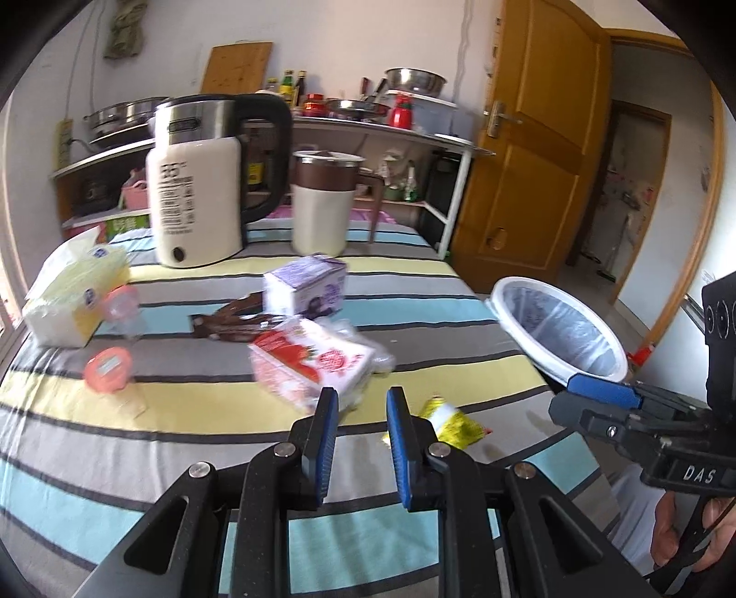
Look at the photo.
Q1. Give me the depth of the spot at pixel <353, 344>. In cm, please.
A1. Estimated at 19cm.

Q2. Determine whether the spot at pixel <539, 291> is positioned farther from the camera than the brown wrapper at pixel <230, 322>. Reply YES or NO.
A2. YES

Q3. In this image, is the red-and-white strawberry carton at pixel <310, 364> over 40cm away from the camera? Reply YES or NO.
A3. NO

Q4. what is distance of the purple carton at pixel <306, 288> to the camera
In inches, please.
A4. 9in from the camera.

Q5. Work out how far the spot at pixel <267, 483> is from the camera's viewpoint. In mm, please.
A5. Depth: 61mm.

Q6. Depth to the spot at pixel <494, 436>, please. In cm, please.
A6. It's roughly 19cm from the lens.

